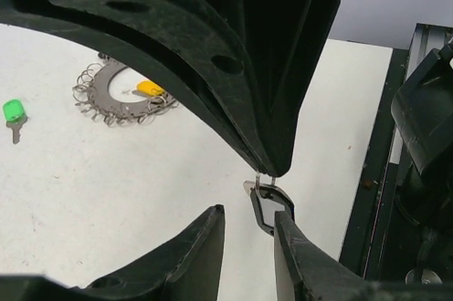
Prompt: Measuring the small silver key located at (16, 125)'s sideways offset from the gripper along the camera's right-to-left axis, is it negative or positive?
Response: Positive.

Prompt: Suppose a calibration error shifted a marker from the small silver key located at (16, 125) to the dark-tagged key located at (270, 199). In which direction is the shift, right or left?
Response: Right.

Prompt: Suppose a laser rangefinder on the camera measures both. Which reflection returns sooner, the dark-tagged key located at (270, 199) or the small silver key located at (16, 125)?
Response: The dark-tagged key.

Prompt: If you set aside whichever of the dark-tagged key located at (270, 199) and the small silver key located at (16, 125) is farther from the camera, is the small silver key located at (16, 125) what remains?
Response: No.

